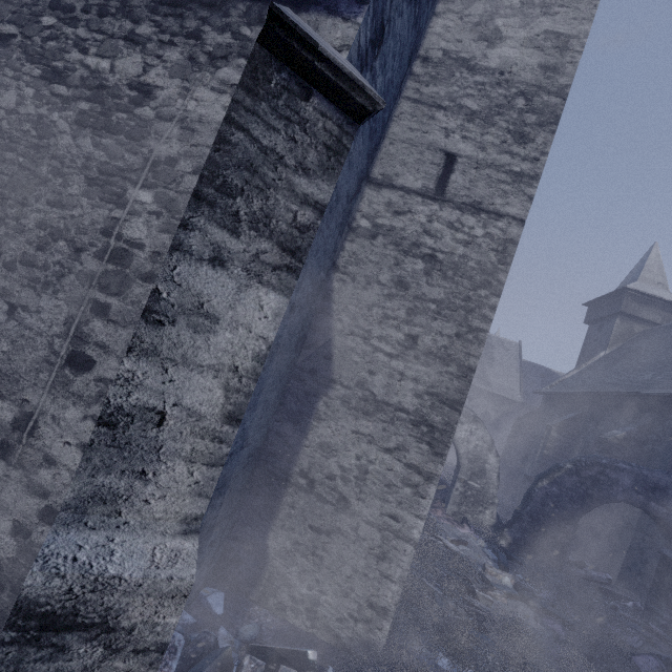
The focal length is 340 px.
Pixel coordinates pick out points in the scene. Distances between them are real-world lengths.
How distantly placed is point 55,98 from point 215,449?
4189 mm

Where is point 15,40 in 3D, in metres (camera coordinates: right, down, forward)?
(-3.50, -3.23, 3.67)

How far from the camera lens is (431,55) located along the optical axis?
572 cm

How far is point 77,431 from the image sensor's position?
282 centimetres

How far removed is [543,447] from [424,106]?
18.1m

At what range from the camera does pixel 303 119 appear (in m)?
1.76

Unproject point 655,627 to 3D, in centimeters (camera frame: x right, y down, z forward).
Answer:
(795, 724, 835)

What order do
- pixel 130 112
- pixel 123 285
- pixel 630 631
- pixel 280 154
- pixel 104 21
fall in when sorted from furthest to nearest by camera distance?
pixel 630 631 → pixel 104 21 → pixel 130 112 → pixel 123 285 → pixel 280 154

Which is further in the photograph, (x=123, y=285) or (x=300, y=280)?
(x=300, y=280)

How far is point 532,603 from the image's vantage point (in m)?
7.60

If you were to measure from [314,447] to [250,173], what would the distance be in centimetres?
409

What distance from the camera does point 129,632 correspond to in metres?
1.39

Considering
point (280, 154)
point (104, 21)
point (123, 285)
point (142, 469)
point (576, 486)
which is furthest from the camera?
point (576, 486)

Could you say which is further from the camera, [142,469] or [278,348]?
[278,348]

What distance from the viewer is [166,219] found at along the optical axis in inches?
121

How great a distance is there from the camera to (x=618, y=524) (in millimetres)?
12820

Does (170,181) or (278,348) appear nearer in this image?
(170,181)

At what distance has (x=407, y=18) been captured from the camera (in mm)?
4531

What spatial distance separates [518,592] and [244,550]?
6.99 m

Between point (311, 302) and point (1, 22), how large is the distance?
4.65 m

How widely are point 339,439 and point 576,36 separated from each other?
24.5ft

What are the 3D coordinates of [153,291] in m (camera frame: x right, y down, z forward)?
(-0.81, -0.20, 1.50)

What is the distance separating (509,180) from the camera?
521cm
